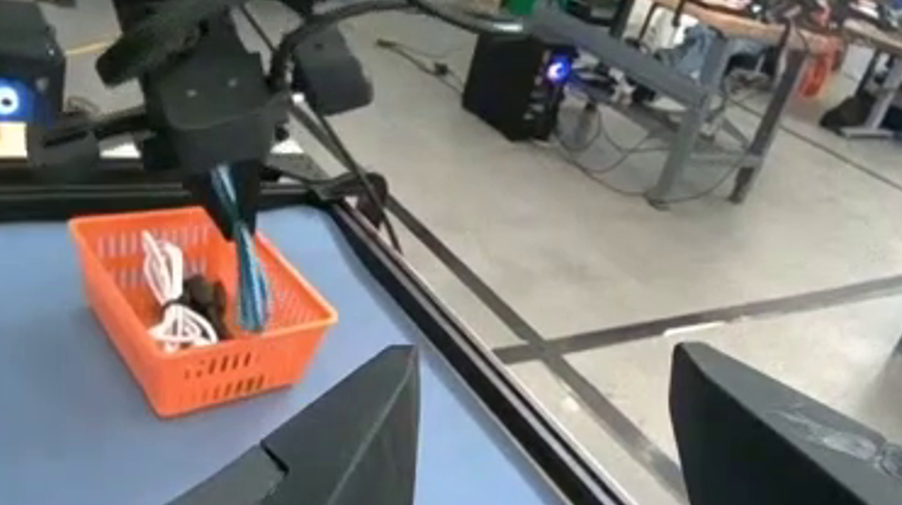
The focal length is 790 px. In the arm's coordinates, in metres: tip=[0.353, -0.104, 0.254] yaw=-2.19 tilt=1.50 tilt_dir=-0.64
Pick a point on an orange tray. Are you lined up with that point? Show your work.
Orange tray: at (205, 377)
Spot straight below the gripper: below the image
Error right in the image ≈ -0.116 m
Error up in the image ≈ 0.281 m
Image right, in the arm's axes = (cos(yaw), sin(yaw)) = (cos(-2.19), sin(-2.19)) = (-0.580, -0.814)
Image up, in the arm's axes = (-sin(yaw), cos(yaw)) = (0.814, -0.580)
Move = error right · image right + error up · image up = -0.116 · (-0.580, -0.814) + 0.281 · (0.814, -0.580) = (0.296, -0.069) m
New position = tip + move = (0.353, -0.104) + (0.296, -0.069) = (0.649, -0.173) m
Distance to move = √(0.296² + (-0.069)²) = 0.304 m
Lined up (within 0.02 m)? 0.304 ≥ 0.02, so no
